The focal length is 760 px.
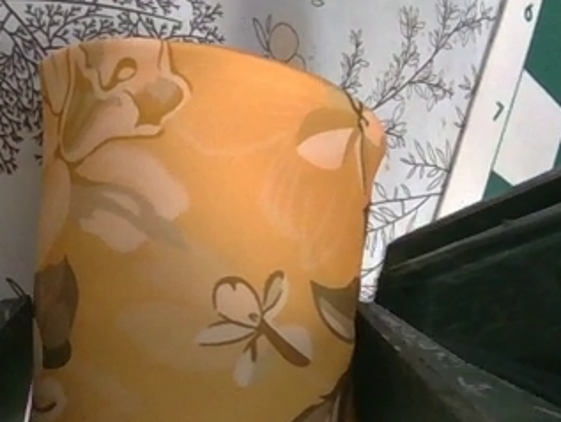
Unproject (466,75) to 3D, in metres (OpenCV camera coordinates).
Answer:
(0.058, -0.043, 0.249)

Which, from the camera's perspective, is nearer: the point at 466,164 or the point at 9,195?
the point at 9,195

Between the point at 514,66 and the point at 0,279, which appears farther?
the point at 514,66

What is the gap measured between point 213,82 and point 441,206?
0.467 feet

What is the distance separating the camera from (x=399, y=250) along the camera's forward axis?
6.69 inches

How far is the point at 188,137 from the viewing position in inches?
4.55

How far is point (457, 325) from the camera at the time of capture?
14.7 centimetres

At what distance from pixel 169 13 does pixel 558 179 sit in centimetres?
8.8

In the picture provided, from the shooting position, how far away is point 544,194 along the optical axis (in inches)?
6.26

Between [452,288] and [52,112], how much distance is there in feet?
0.26

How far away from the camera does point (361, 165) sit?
134 mm

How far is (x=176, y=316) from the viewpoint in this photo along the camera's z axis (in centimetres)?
11.6

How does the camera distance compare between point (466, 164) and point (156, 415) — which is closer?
point (156, 415)

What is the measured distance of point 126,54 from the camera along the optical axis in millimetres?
117

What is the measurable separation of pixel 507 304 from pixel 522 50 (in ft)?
0.49

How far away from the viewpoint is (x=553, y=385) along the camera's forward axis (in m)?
0.14

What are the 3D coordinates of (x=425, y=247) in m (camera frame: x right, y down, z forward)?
(0.030, 0.008, 0.166)

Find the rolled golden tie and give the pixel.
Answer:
(200,268)
